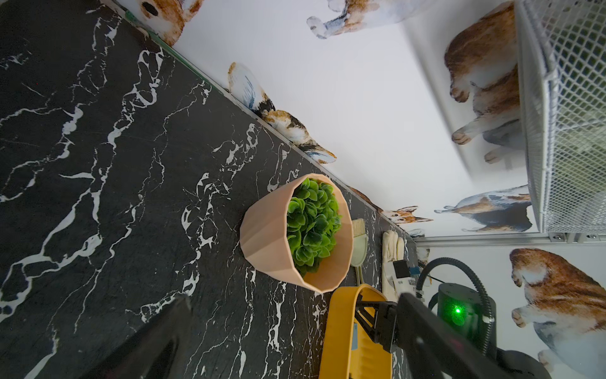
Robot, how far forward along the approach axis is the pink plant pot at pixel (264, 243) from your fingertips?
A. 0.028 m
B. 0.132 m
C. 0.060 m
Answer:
B
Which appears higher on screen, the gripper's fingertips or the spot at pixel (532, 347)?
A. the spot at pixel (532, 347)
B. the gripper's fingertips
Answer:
B
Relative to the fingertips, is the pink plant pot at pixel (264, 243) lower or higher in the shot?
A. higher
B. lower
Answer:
A
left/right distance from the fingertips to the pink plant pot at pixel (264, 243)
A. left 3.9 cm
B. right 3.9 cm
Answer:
A
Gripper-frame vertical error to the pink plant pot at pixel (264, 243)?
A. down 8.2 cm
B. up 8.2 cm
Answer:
A
